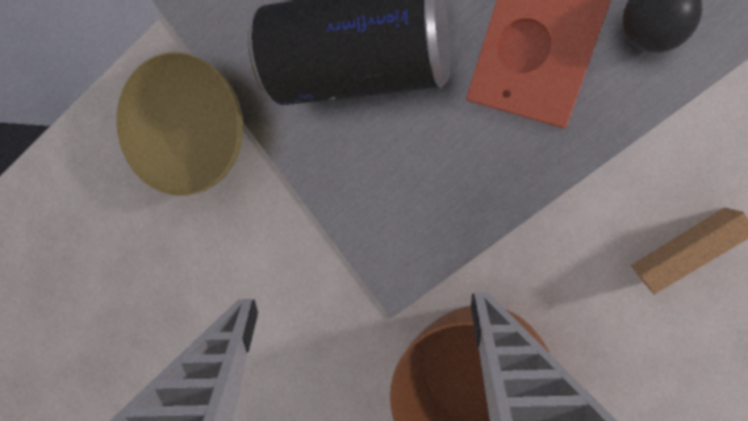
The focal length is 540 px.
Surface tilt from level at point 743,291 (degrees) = 0 deg
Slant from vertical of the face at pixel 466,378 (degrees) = 90 deg
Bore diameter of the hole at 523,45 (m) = 0.035 m
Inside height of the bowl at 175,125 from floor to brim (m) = 0.024 m
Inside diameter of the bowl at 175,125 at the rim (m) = 0.104 m
